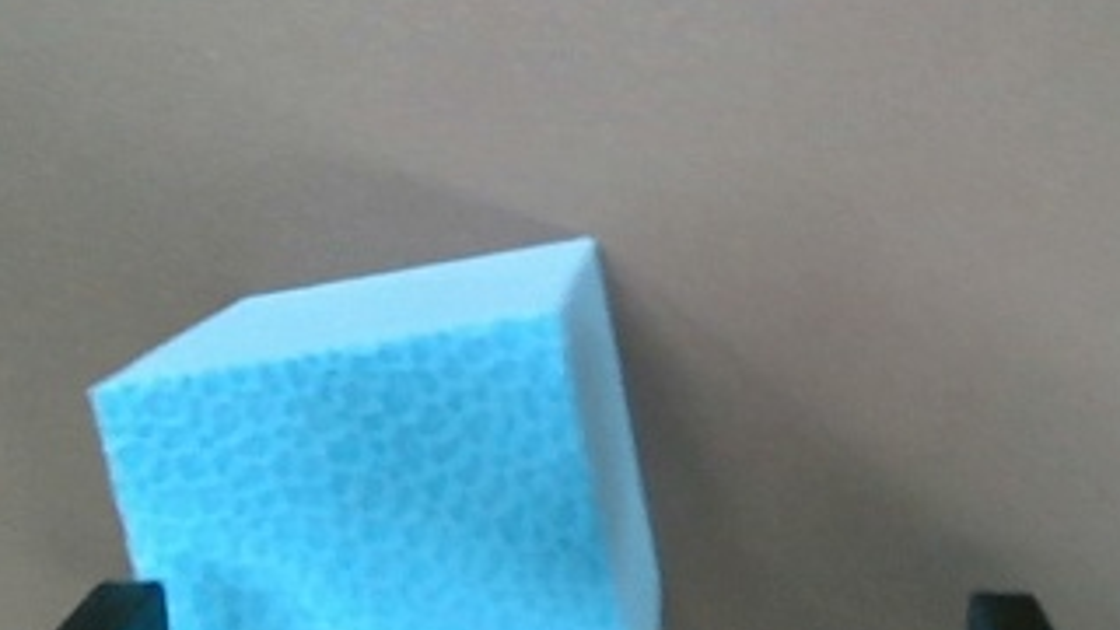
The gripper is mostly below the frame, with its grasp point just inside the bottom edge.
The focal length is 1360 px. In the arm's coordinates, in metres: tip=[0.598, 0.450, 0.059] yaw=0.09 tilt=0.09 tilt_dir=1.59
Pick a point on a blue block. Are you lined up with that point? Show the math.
Blue block: pixel (376, 474)
Where the gripper would land: (581, 620)
Error right in the picture ≈ -0.024 m
Error up in the picture ≈ 0.019 m
Picture right, in the arm's axes = (cos(yaw), sin(yaw)) = (cos(0.09), sin(0.09)) = (0.996, 0.090)
Picture up, in the arm's axes = (-sin(yaw), cos(yaw)) = (-0.090, 0.996)
Move = error right * picture right + error up * picture up = -0.024 * (0.996, 0.090) + 0.019 * (-0.090, 0.996) = (-0.026, 0.017) m
New position = tip + move = (0.598, 0.450) + (-0.026, 0.017) = (0.572, 0.467) m
Distance to move = sqrt((-0.026)^2 + 0.017^2) = 0.031 m
Lined up (within 0.02 m)? 0.031 >= 0.02, so no
